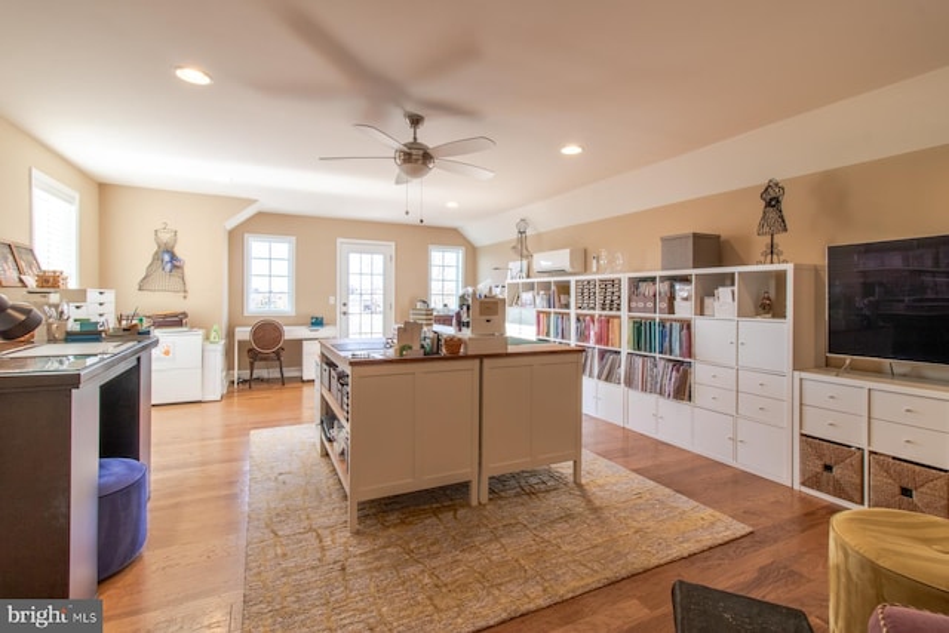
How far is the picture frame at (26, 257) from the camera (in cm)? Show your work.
Opposite edges: (20, 243), (33, 277)
True span ≈ 27.7 cm
Apparent span = √((33 − 20)² + (277 − 243)²) = 36 px
Focal length ≈ 440 px
Depth = focal length × true span / apparent span = 440 × 27.7 / 36 = 338.6 cm
